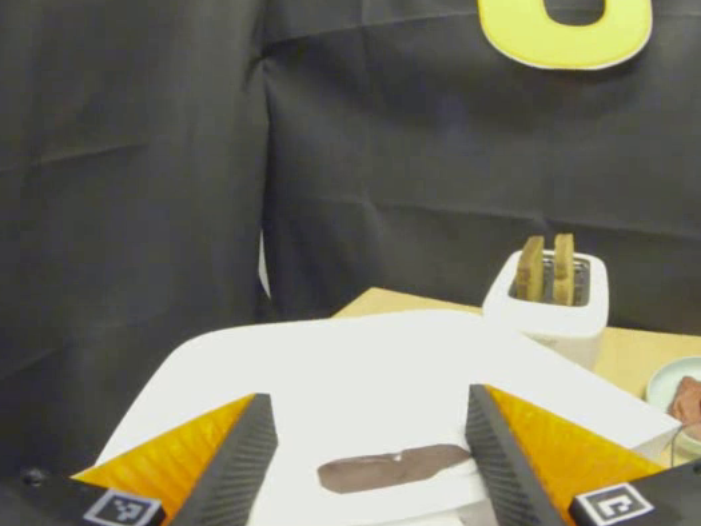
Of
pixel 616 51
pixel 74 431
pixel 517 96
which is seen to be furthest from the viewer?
pixel 74 431

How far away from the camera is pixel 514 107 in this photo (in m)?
0.61

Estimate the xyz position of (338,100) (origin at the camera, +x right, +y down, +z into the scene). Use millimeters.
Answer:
(-26, -369, 800)

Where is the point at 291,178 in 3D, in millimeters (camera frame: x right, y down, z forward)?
(-133, -214, 934)

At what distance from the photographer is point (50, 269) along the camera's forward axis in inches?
25.85

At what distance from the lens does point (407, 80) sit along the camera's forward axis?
702 millimetres

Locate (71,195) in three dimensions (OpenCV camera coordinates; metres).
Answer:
(-0.514, -0.125, 0.655)

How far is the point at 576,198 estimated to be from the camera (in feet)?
2.00

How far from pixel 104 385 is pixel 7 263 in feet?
1.17

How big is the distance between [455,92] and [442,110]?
0.04 m

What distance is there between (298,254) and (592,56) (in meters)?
0.78

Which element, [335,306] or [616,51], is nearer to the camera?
[616,51]

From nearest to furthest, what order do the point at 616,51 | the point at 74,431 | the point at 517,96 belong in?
the point at 616,51
the point at 517,96
the point at 74,431

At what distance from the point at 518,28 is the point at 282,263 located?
2.606 ft

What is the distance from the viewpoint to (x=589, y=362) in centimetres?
39.2

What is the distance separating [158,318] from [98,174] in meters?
0.36

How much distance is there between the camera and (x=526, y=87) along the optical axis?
58.7cm

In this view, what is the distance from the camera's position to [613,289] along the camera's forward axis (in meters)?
0.63

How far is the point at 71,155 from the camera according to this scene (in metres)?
0.63

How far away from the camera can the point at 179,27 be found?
0.70 metres

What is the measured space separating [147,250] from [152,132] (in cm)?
26.6

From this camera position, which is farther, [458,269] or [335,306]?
[335,306]

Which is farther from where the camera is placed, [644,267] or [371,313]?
[371,313]
